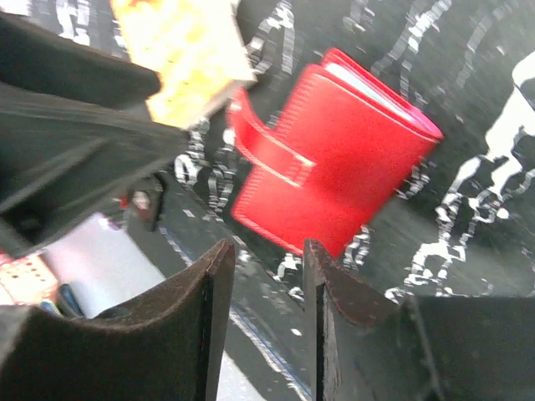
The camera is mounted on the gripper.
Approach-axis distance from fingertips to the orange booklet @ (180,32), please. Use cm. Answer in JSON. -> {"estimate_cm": 18.4}
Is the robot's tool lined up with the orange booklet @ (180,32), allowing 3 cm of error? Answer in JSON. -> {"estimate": false}
